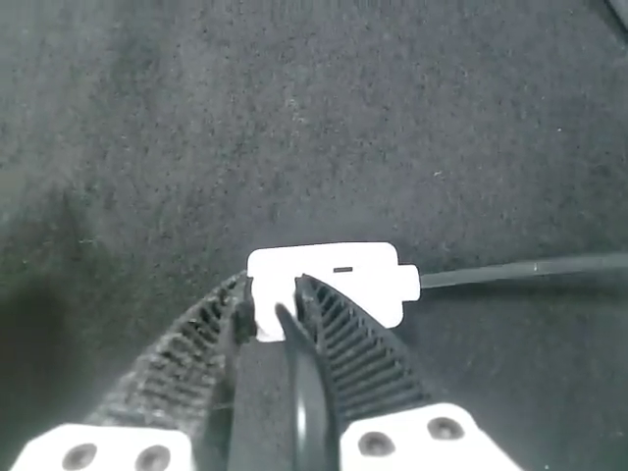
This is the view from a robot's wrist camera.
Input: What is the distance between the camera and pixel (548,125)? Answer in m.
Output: roughly 0.161m
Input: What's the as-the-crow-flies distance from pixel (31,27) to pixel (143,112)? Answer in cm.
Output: roughly 5.5cm
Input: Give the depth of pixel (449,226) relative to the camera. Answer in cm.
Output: roughly 15.9cm
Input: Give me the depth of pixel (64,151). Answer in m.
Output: roughly 0.166m
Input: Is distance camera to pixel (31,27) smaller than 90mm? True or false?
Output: false
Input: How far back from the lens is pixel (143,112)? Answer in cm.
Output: roughly 16.7cm
